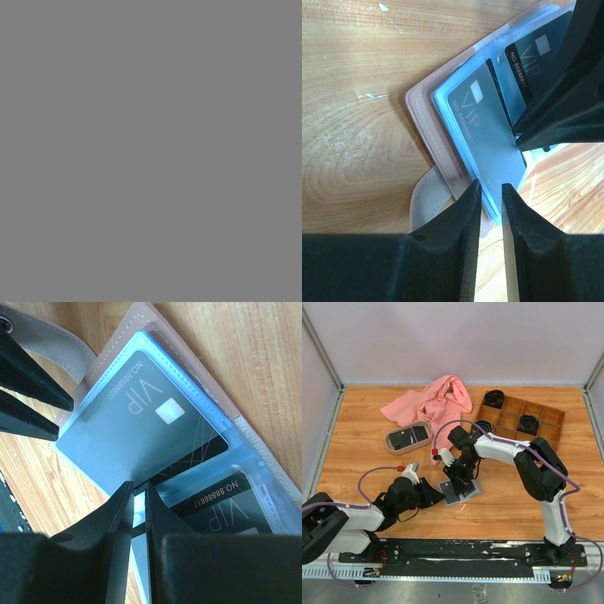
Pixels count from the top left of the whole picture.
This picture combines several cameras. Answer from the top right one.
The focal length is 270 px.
Which of these is nearer to the robot's fingertips: the black card at <536, 56> or the grey card at <485, 126>?
The grey card is nearer.
